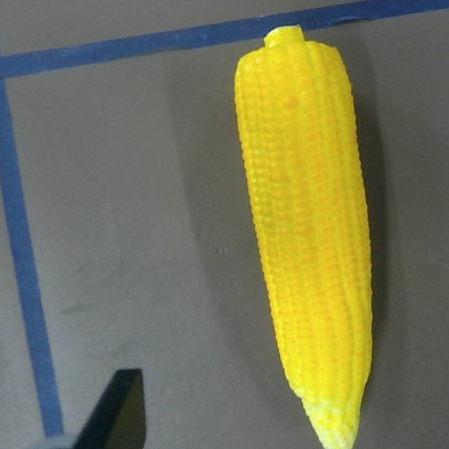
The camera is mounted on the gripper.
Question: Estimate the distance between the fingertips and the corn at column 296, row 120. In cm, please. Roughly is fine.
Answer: About 9 centimeters straight-line.

